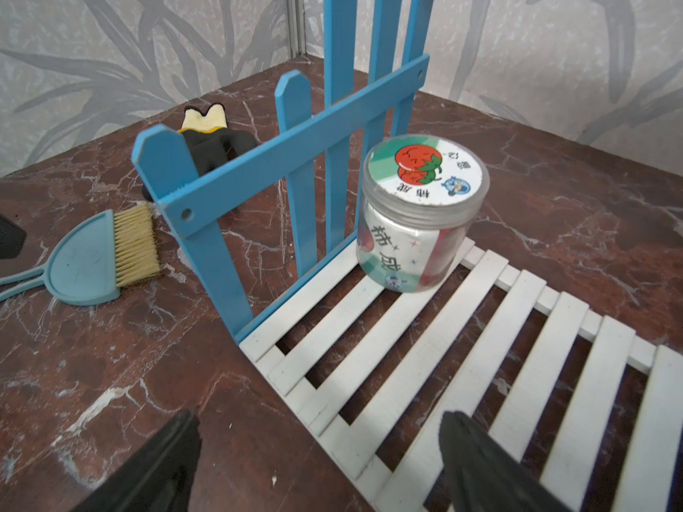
### What's the camera's distance to the spot at (45, 66)? Tell me briefly.
The spot at (45, 66) is at a depth of 15.5 inches.

### distance from camera to the spot at (76, 130)? Answer in a sentence.
From where the picture was taken, the spot at (76, 130) is about 17.8 inches away.

### What depth does the camera see the spot at (240, 470) at? Answer in a sentence.
Looking through the camera, the spot at (240, 470) is about 7.1 inches away.

### Work out which of the spot at (21, 124) and the spot at (76, 349) is closer to the camera. Answer in a sentence.
Of the spot at (21, 124) and the spot at (76, 349), the camera is closer to the spot at (76, 349).

